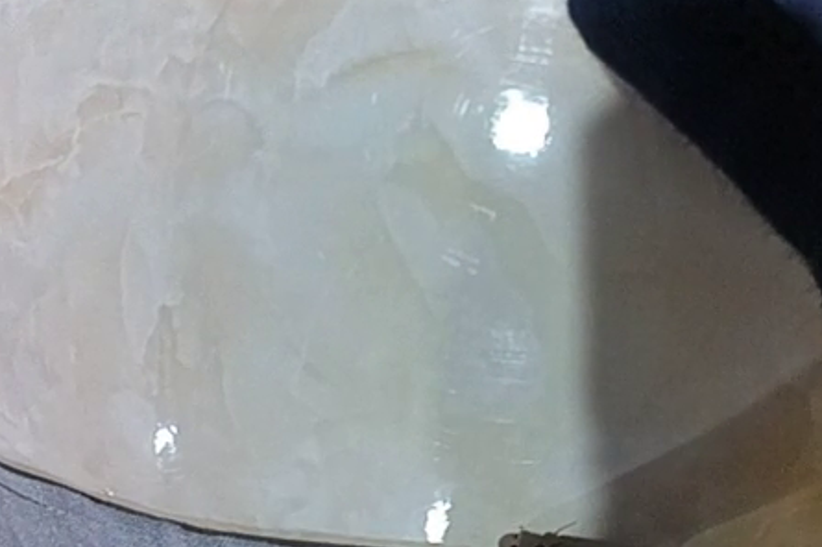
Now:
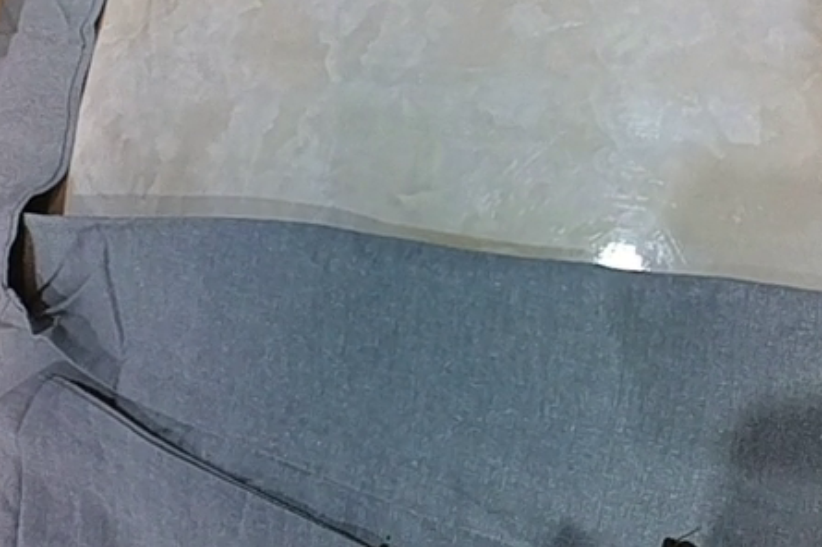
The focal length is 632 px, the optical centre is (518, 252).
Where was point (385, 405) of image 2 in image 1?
out of view
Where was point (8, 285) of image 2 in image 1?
out of view
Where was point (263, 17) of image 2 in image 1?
out of view
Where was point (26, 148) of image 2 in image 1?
out of view
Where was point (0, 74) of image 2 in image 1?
out of view
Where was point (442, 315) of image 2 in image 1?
out of view
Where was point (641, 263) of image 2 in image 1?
out of view
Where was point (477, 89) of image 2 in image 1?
[110, 526]
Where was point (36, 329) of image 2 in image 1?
out of view
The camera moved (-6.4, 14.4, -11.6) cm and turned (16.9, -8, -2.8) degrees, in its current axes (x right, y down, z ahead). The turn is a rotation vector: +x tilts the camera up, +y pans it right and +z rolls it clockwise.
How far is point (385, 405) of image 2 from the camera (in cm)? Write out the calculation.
Same point in image 1: out of view, so can't triangulate
Estimated depth ≈ 20.1 cm
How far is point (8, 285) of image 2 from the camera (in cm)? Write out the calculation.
Same point in image 1: out of view, so can't triangulate
Estimated depth ≈ 23.9 cm
